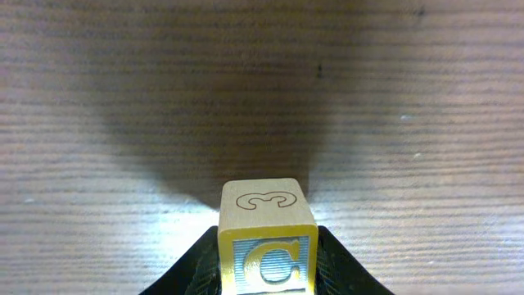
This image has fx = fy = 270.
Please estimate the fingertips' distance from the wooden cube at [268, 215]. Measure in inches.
Around 0.8 in.
